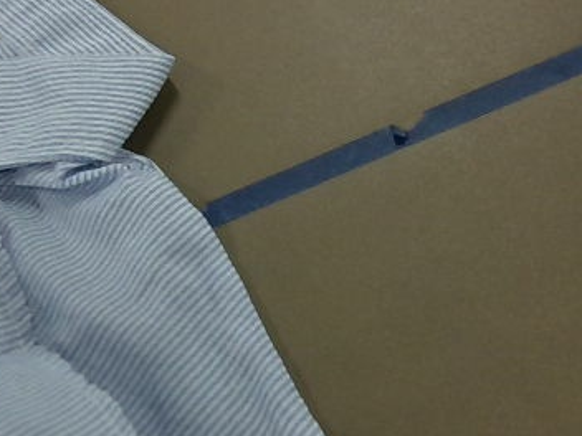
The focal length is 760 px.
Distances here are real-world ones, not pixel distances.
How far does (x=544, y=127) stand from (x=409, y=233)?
5.6 centimetres

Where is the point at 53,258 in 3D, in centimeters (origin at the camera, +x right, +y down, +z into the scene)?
(-7.9, 1.3, 25.2)

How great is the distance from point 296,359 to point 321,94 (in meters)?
0.092

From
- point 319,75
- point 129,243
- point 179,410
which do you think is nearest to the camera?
point 179,410

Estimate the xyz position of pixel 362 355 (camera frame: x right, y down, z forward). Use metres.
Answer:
(0.021, 0.040, 0.224)

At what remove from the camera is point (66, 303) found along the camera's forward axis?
24.2 cm

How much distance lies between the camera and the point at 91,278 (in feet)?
0.806

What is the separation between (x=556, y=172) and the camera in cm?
23.8

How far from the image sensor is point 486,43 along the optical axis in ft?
0.859

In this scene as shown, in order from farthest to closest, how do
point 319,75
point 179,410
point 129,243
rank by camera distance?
point 319,75 > point 129,243 > point 179,410

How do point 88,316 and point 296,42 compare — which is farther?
point 296,42

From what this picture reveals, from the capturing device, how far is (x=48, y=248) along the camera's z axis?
0.838 ft

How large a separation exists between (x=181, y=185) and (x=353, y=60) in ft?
0.244

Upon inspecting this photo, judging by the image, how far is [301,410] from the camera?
0.702 ft

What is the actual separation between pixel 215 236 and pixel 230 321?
29 millimetres

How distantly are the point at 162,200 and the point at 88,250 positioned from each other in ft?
0.100

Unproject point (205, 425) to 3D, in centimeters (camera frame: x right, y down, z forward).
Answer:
(-2.4, 5.9, 21.7)

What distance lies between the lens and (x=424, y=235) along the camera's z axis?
0.236 metres

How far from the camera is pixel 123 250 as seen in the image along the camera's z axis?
24.6cm

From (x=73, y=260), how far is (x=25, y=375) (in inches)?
1.67

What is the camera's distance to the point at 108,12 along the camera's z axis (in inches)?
11.60

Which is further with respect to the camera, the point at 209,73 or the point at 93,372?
the point at 209,73
